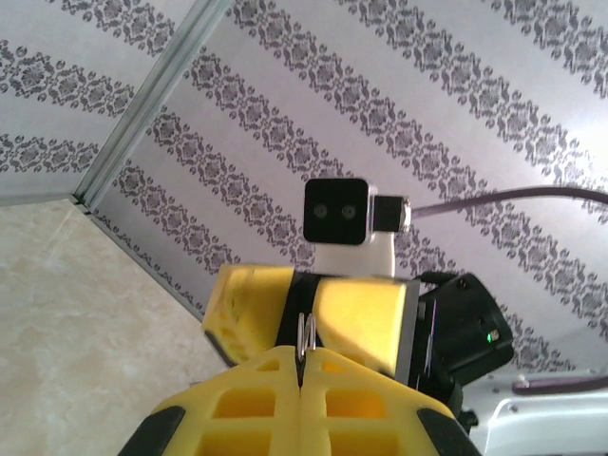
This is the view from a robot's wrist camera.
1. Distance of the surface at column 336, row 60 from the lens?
642 millimeters
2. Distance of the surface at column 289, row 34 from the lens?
652 millimeters
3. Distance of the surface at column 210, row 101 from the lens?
701 millimeters
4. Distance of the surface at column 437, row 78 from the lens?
614 millimeters
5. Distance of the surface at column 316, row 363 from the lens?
82 millimeters
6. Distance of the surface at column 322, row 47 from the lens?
644 millimeters
